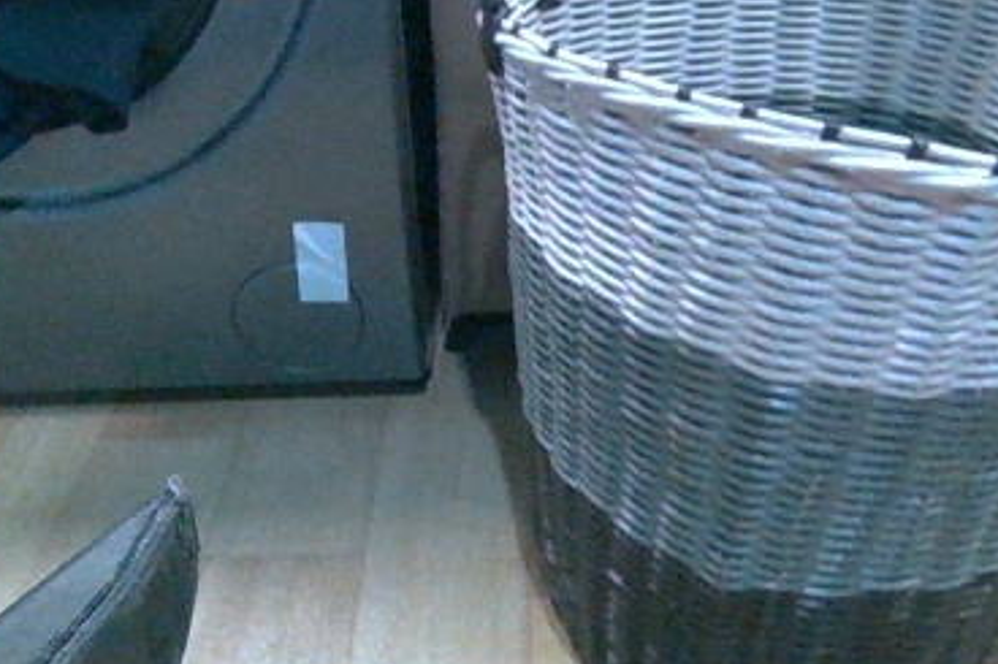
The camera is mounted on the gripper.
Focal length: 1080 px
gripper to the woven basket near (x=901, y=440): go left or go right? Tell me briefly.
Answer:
Easy: right.
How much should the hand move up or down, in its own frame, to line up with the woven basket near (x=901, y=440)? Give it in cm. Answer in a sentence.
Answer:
Move 24.3 cm down.
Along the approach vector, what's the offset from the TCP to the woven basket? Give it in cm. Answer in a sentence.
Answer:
I'd say 31.1 cm.
